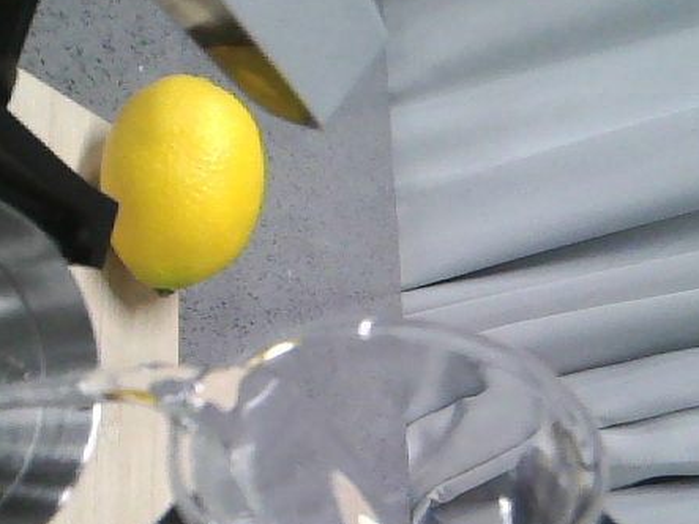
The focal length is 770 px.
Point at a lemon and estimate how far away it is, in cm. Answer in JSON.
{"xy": [183, 168], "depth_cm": 28.7}
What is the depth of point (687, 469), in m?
0.535
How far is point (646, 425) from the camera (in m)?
0.553
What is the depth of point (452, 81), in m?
0.747
